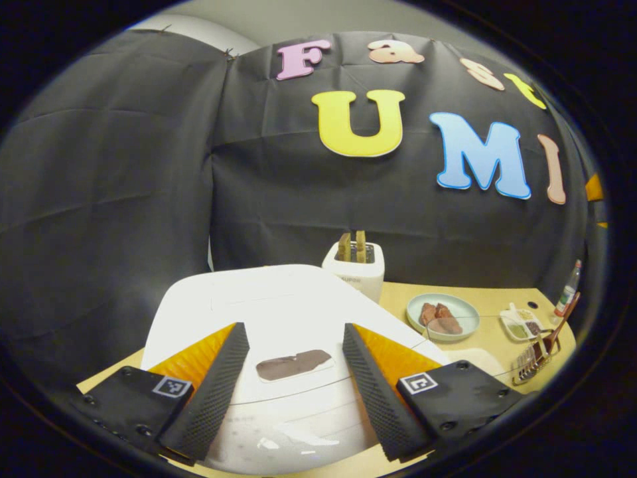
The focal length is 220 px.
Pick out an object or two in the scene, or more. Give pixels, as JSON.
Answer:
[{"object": "rice cooker", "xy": [269, 312]}, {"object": "wooden table", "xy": [488, 302]}, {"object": "dark panel", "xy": [294, 364]}]

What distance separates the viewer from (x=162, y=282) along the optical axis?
657 mm

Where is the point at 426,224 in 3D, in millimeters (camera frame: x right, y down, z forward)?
(357, -56, 633)

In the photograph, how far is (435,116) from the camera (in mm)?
518

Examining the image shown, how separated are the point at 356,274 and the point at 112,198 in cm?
79.6

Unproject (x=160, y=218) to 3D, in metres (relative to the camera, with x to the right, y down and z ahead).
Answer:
(-0.597, -0.092, 0.644)

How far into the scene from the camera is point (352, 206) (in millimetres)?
691

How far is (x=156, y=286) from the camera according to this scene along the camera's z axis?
62.8 cm

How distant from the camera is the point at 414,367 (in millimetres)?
84

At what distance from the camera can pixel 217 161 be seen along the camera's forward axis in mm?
808

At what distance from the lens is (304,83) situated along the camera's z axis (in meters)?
0.66

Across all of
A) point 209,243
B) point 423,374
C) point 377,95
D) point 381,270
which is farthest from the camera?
point 209,243

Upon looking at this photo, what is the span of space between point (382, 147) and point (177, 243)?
86.8cm

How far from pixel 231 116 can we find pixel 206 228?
0.62m

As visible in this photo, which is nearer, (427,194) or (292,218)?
(427,194)

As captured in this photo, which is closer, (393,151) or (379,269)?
(379,269)

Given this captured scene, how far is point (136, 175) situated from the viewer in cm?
51.7

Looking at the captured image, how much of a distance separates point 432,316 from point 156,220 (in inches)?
38.65
